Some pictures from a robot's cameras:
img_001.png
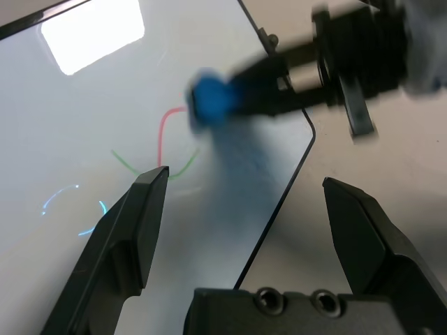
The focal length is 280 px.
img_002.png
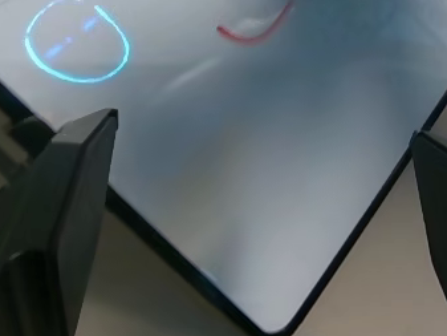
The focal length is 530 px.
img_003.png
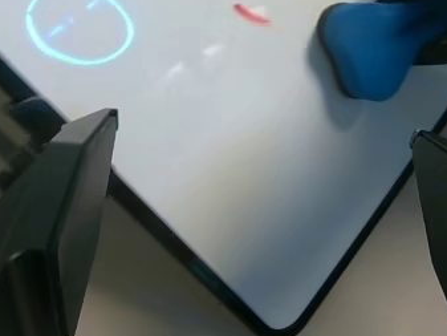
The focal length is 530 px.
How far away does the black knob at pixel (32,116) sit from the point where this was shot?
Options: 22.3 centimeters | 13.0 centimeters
13.0 centimeters
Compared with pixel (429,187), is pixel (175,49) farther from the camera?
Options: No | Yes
Yes
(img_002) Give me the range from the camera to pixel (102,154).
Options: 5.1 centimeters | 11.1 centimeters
11.1 centimeters
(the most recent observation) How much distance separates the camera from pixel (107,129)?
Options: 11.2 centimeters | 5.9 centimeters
11.2 centimeters
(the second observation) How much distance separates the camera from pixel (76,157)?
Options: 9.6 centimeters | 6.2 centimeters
9.6 centimeters
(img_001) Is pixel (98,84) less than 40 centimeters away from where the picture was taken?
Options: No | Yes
Yes
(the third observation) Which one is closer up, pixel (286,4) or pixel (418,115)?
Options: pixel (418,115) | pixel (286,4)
pixel (286,4)
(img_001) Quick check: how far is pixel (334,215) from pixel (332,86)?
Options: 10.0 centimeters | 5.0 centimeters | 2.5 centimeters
10.0 centimeters
